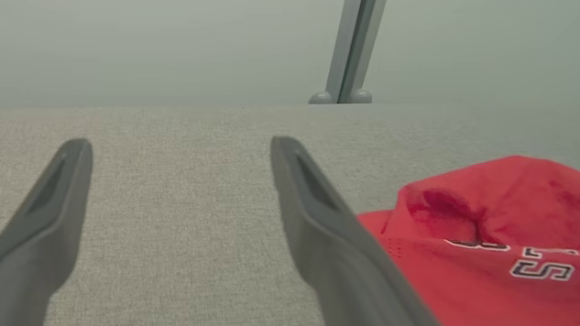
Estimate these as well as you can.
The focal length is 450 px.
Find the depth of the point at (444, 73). 0.839 metres.
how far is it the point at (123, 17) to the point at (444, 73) 0.556 metres.
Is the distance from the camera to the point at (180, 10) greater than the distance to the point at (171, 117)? Yes.
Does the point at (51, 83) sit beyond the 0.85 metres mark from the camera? No.
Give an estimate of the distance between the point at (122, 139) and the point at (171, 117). 0.059 metres.
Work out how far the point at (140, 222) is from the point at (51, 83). 0.449 metres.
